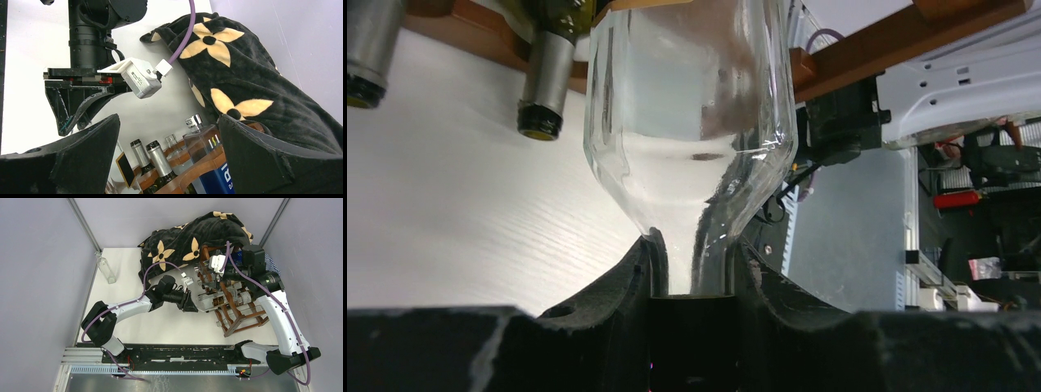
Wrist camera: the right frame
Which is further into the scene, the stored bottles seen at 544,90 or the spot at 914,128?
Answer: The spot at 914,128.
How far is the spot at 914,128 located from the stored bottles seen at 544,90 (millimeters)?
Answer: Approximately 320 millimeters.
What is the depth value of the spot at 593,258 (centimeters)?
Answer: Approximately 28.3 centimeters.
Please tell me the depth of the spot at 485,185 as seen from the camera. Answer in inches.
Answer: Approximately 9.4 inches.
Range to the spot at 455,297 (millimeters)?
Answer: Approximately 219 millimeters.
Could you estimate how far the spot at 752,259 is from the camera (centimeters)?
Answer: Approximately 11.2 centimeters.
